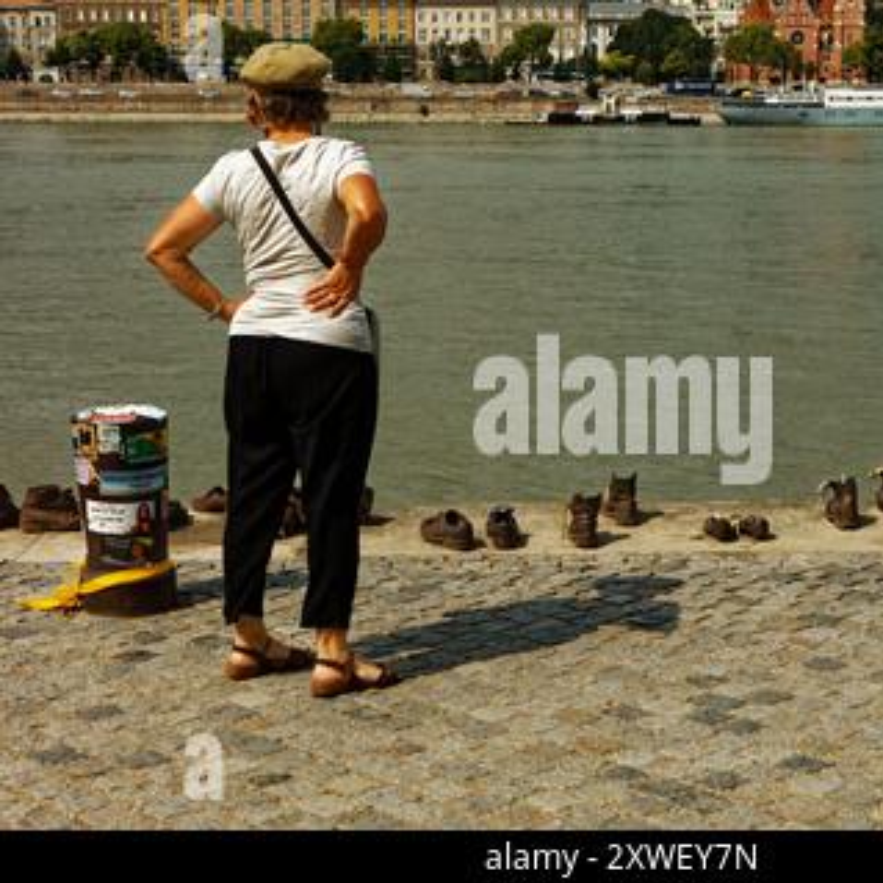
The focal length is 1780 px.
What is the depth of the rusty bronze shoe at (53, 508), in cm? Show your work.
Edge pixels: (19, 513), (79, 513)
Real span across the view ~ 23.3 cm
Span in the image = 79 - 19 = 60 px
Depth = focal length * real span / span in the image = 1780 * 23.3 / 60 = 691.2 cm
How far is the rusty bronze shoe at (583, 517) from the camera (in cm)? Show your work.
Edge pixels: (584, 492), (582, 548)
Real span across the view ~ 20.8 cm
Span in the image = sqrt((584 - 582)**2 + (548 - 492)**2) = 56 px
Depth = focal length * real span / span in the image = 1780 * 20.8 / 56 = 661.1 cm
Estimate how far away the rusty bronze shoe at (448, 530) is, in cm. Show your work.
Edge pixels: (419, 530), (474, 530)
Real span across the view ~ 20.6 cm
Span in the image = 474 - 419 = 55 px
Depth = focal length * real span / span in the image = 1780 * 20.6 / 55 = 666.7 cm
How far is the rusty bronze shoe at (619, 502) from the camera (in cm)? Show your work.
Edge pixels: (621, 474), (621, 526)
Real span across the view ~ 20.7 cm
Span in the image = 526 - 474 = 52 px
Depth = focal length * real span / span in the image = 1780 * 20.7 / 52 = 708.6 cm
